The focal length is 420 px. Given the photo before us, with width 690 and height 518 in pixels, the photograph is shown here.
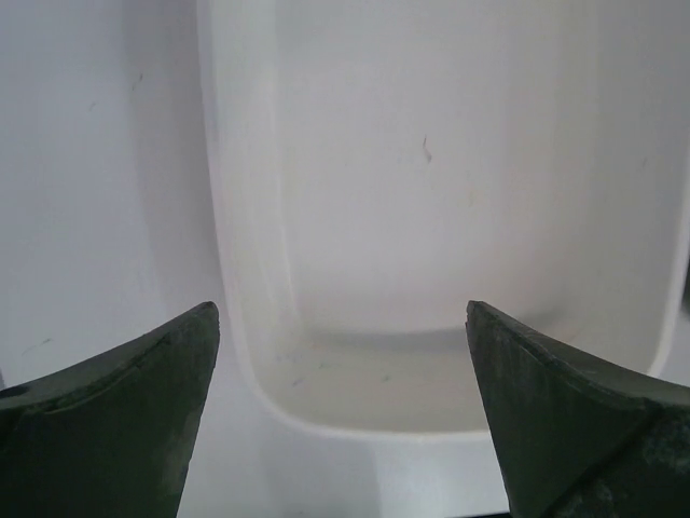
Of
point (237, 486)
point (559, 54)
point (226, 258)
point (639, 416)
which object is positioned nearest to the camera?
point (639, 416)

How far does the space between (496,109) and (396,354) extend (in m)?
0.203

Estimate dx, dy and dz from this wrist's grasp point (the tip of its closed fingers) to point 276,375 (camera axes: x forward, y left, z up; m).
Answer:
(0.152, 0.049, -0.064)

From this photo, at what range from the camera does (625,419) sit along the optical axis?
0.211 ft

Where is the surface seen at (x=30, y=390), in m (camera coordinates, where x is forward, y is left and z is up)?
(0.077, 0.059, -0.024)

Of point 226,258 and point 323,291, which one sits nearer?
point 226,258

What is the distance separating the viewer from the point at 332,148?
313mm

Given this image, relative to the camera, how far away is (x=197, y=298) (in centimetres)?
34.0

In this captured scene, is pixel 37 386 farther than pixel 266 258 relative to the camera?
No

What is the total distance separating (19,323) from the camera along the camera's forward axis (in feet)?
1.143

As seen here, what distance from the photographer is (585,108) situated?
0.302 m

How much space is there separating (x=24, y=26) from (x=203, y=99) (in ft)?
0.452

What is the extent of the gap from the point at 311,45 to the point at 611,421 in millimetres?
300

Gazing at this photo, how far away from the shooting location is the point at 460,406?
296 mm

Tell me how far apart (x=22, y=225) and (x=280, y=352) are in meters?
0.230

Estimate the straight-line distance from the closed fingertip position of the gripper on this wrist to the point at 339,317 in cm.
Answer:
19.3

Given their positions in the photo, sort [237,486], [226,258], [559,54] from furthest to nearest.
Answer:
[237,486] → [559,54] → [226,258]

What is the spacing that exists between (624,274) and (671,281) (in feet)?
0.104

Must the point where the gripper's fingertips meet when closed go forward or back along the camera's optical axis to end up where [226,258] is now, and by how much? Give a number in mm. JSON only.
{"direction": "forward", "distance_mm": 115}

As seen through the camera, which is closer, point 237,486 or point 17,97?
point 17,97

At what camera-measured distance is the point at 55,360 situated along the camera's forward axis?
1.164 ft

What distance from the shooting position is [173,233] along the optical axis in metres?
0.329

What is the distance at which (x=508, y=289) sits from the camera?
333 millimetres

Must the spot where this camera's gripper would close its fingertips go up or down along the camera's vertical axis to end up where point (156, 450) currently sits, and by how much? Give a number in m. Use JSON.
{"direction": "down", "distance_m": 0.028}

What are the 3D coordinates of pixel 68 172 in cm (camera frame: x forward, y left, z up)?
(32.1, 21.7, 6.8)

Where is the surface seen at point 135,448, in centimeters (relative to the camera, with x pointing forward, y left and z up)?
(9.1, 4.7, -4.1)

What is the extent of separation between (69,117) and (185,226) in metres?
0.117
